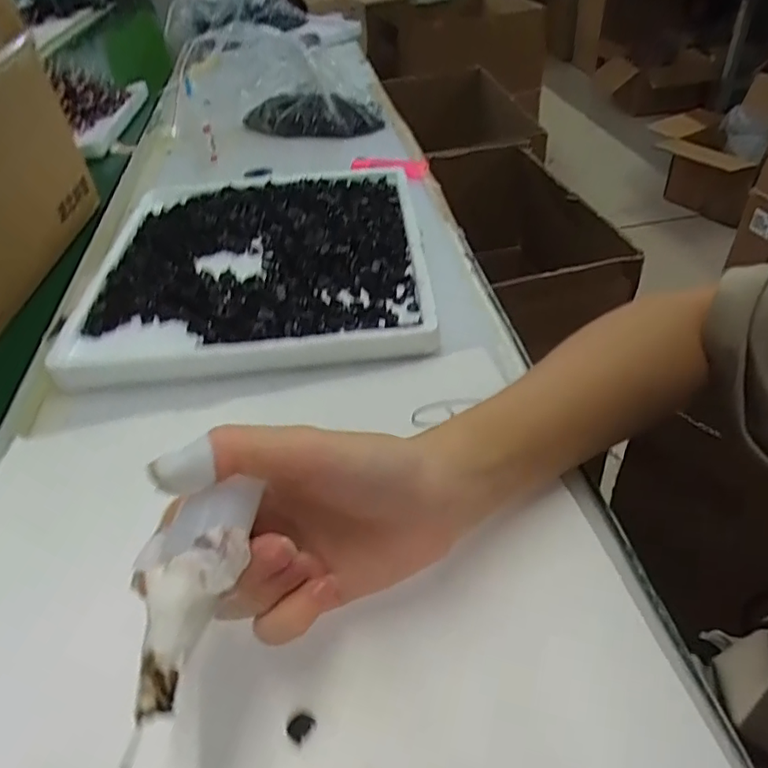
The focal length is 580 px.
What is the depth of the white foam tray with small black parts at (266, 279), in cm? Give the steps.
Endpoints: (50, 348), (436, 307)
Physical size ≈ 31.9 cm
Size in the image = √((436 - 50)² + (348 - 307)²) = 388 px
Distance = focal length · physical size / size in the image = 580 · 31.9 / 388 = 47.7 cm
